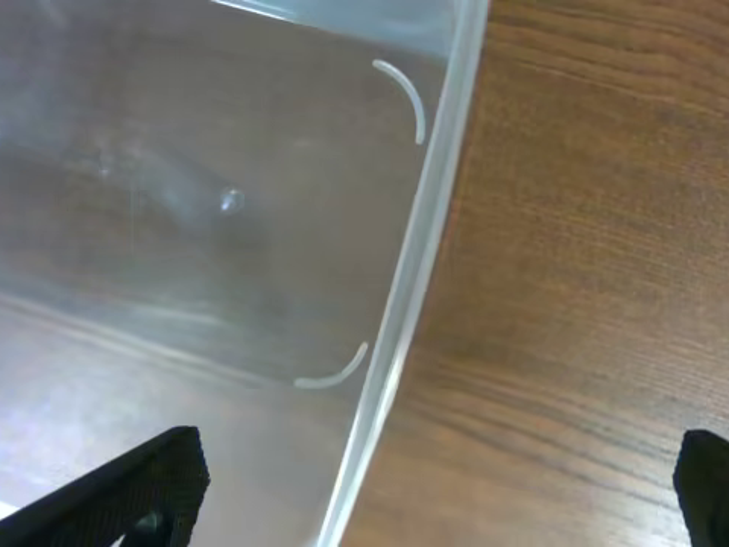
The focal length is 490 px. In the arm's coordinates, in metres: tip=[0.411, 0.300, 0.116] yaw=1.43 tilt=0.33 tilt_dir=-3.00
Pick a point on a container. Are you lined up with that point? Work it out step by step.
Container: at (207, 143)
Going straight down, the gripper lands at: (461, 320)
Offset right in the image: about -0.114 m
Offset up in the image: about 0.077 m
Image right, in the arm's axes = (cos(yaw), sin(yaw)) = (cos(1.43), sin(1.43)) = (0.140, 0.990)
Image up, in the arm's axes = (-sin(yaw), cos(yaw)) = (-0.990, 0.140)
Move = offset right * image right + offset up * image up = -0.114 * (0.140, 0.990) + 0.077 * (-0.990, 0.140) = (-0.092, -0.102) m
New position = tip + move = (0.411, 0.300) + (-0.092, -0.102) = (0.319, 0.198) m
Length of the move = sqrt((-0.092)^2 + (-0.102)^2) = 0.137 m
Lined up (within 0.02 m)? 0.137 >= 0.02, so no
